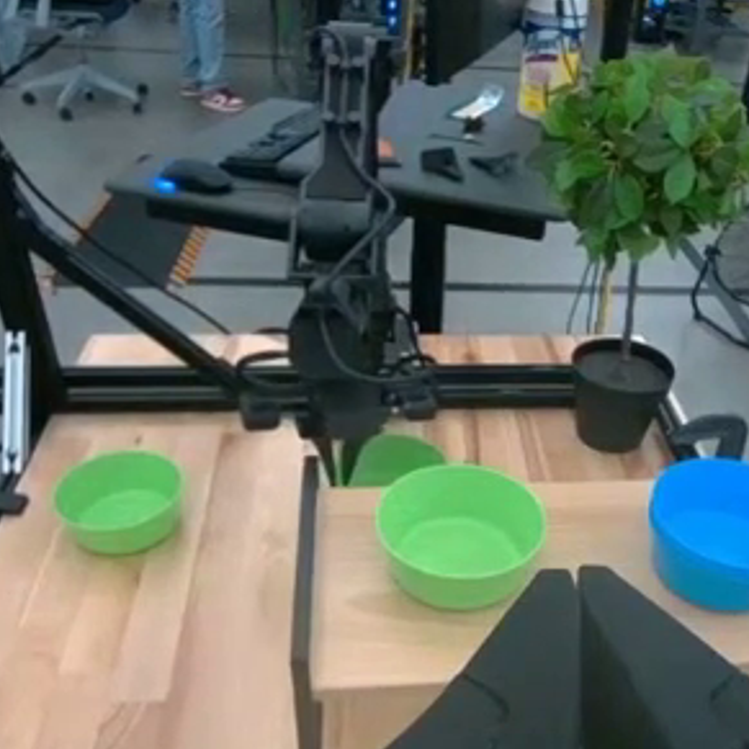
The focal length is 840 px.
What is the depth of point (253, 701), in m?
0.670
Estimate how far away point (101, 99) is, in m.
4.370
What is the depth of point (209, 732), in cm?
64.6
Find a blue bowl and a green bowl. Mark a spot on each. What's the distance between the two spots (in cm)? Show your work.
Blue bowl: pixel (729, 516), depth ≈ 63.1 cm
Green bowl: pixel (462, 516), depth ≈ 63.1 cm
Offset across the image ≈ 20.2 cm
Depth offset = 63.1 - 63.1 = 0.0 cm
Straight-line distance = sqrt(offset across the image^2 + depth offset^2) = sqrt(20.2^2 + 0.0^2) = 20.2 cm
